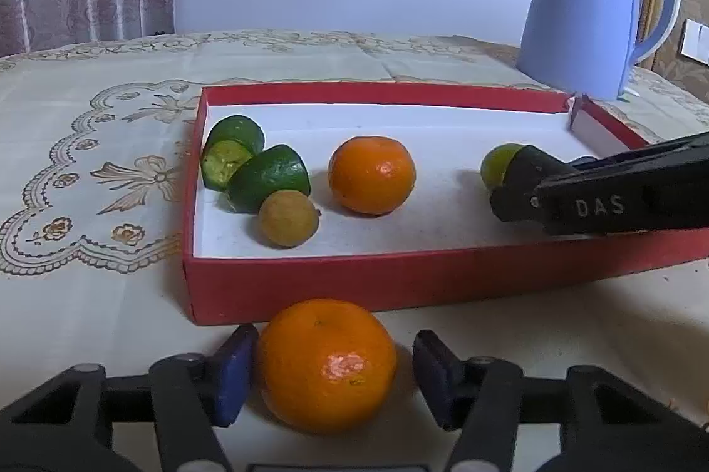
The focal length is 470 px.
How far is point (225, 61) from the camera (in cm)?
47.4
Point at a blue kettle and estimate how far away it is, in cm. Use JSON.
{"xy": [597, 11], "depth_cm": 46.1}
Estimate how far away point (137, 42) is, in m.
0.546
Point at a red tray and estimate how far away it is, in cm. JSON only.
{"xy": [415, 277], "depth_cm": 17.6}
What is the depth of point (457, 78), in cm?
48.5
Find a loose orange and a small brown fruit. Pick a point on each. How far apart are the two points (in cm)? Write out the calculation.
Loose orange: pixel (327, 365), depth: about 12.0 cm
Small brown fruit: pixel (288, 221), depth: about 20.5 cm
Gap in the image plane: about 4.4 cm
Depth gap = 20.5 - 12.0 = 8.5 cm
Straight-line distance = sqrt(gap in the image plane^2 + depth gap^2) = sqrt(4.4^2 + 8.5^2) = 9.6 cm
